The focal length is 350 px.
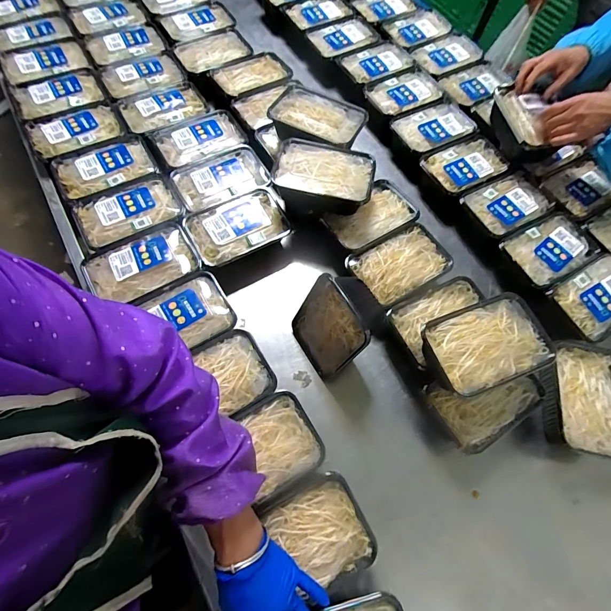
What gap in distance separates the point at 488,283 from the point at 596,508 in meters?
0.398

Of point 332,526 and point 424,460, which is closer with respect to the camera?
point 332,526

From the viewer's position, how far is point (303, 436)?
1.684ft

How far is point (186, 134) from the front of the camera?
710 millimetres

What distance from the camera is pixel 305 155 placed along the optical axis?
24.93 inches

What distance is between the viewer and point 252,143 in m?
0.715

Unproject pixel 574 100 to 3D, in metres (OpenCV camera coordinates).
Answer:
(0.489, -0.373, 0.633)

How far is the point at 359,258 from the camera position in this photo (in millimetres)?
637

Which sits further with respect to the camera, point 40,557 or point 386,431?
point 386,431

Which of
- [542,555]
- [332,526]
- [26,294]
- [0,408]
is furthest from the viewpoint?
[542,555]

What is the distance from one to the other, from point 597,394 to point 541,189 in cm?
41.9

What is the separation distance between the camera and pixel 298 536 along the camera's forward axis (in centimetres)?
45.3

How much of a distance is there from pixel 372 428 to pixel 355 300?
0.237m

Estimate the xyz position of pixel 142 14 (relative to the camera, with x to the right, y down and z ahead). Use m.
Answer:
(-0.397, -0.707, 0.845)

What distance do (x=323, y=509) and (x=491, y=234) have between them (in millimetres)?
579

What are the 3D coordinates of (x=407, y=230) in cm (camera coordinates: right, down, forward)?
(19.4, -14.2, 65.9)

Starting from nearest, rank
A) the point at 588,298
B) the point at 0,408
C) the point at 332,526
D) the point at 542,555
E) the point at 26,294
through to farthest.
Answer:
the point at 0,408
the point at 26,294
the point at 332,526
the point at 542,555
the point at 588,298

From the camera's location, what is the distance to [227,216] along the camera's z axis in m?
0.643

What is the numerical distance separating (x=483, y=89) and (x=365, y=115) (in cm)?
38.7

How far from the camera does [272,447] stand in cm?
49.6

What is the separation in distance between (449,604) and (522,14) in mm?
1802

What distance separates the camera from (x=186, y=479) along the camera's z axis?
1.083 ft

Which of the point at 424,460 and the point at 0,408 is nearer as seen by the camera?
the point at 0,408
